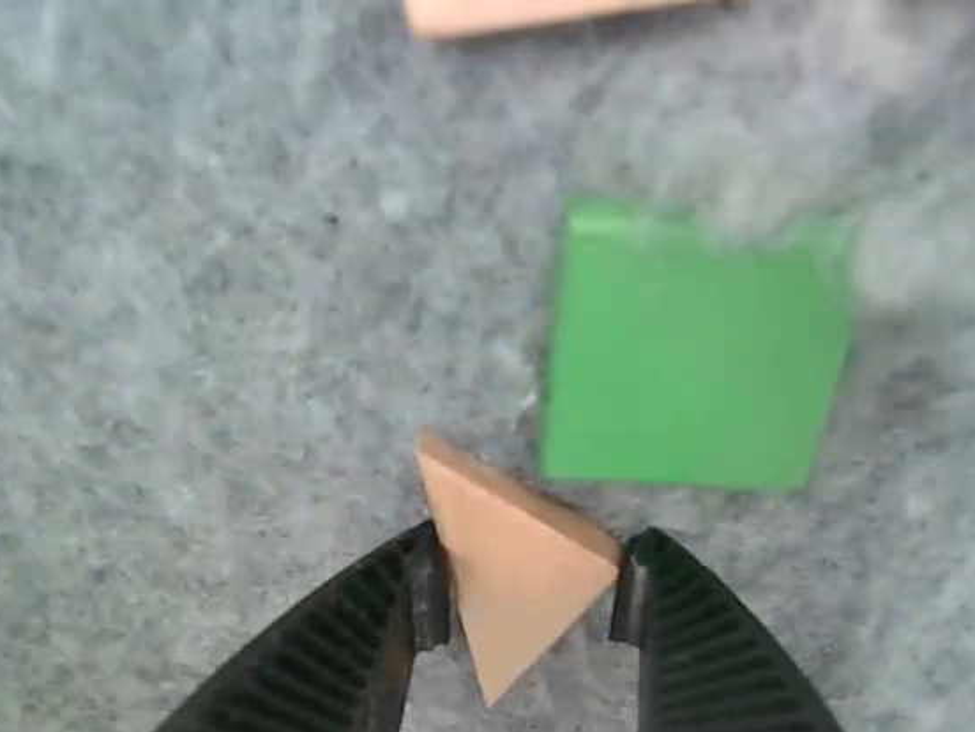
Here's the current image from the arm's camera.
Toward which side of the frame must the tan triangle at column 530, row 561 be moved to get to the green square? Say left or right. Right
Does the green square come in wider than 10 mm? Yes
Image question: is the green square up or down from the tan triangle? Up
